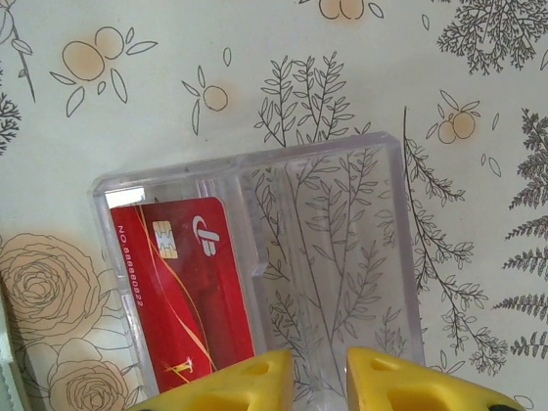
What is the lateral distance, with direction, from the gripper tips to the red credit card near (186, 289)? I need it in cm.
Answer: For the red credit card near (186, 289): 3.7 cm left.
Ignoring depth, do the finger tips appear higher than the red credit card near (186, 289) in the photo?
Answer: No.
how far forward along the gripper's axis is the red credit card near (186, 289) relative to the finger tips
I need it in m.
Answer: Looks like 0.019 m.
